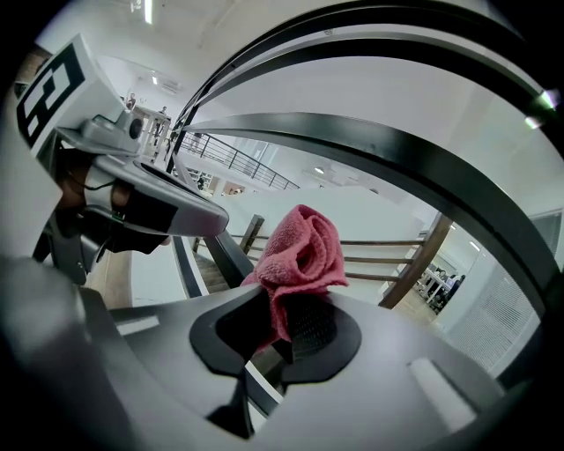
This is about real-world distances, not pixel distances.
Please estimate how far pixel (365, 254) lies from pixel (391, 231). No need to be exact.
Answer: 0.3 m
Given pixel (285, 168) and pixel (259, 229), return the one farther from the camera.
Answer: pixel (285, 168)
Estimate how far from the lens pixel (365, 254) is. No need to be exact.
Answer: 1.1 m
